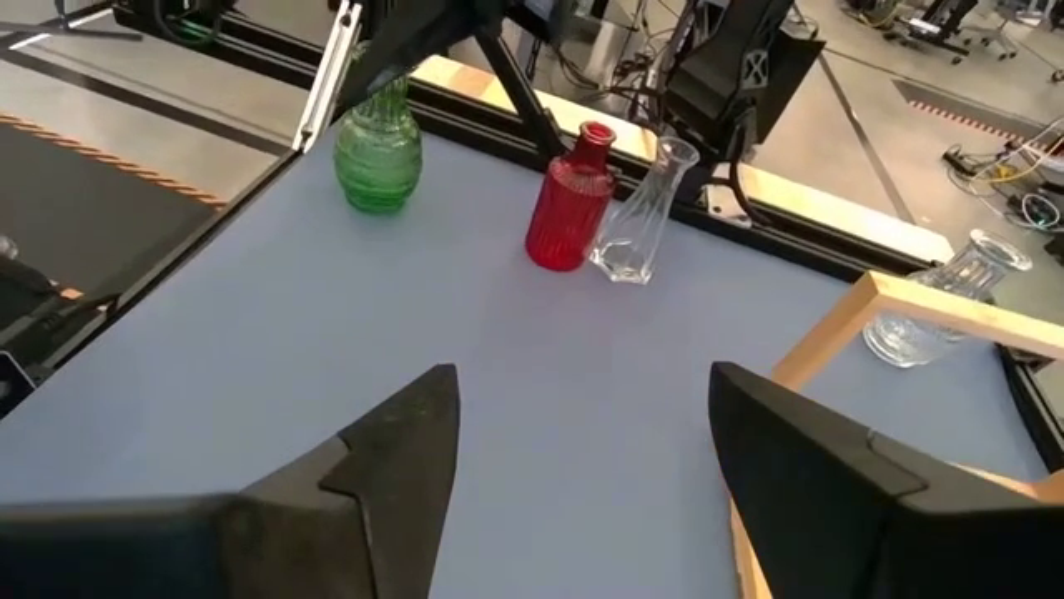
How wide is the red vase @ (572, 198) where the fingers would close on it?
~0.056 m.
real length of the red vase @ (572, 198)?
~0.128 m.
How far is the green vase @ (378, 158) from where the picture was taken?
~0.435 m.
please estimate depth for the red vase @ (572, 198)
~0.437 m.
